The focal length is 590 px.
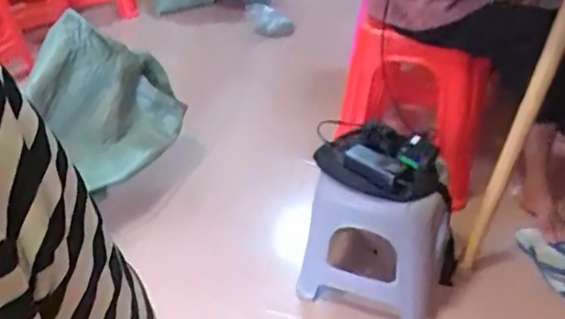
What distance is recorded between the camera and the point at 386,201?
120.7cm

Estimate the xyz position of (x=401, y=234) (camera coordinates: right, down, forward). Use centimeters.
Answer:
(24.3, 15.4, 121.7)

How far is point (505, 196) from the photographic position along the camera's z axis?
5.311 ft

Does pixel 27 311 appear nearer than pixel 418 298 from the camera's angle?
Yes

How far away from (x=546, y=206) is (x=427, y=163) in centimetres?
48.1

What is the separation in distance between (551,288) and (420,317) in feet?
1.168

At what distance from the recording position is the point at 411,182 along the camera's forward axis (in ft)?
3.989

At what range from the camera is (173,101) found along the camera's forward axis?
1636mm

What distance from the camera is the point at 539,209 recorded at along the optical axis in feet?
4.898

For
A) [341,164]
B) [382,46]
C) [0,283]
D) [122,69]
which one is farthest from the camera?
[122,69]

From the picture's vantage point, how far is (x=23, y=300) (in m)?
0.189

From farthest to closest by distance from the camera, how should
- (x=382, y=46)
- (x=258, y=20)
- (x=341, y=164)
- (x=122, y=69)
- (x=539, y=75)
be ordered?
(x=258, y=20) → (x=122, y=69) → (x=382, y=46) → (x=341, y=164) → (x=539, y=75)

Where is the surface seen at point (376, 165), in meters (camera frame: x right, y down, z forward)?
(0.186, 0.012, 1.170)

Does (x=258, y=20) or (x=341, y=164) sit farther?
(x=258, y=20)

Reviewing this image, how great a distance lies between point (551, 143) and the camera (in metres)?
1.370

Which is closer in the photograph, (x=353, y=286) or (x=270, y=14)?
(x=353, y=286)

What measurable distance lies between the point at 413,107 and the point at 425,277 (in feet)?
1.602

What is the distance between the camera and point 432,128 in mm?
1481

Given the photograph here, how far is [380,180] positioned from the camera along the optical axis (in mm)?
1190

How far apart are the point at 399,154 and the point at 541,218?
0.550 m

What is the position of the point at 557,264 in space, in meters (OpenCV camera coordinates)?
(0.653, 0.248, 1.408)

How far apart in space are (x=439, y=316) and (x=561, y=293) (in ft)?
1.027

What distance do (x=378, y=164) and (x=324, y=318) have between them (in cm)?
49.3
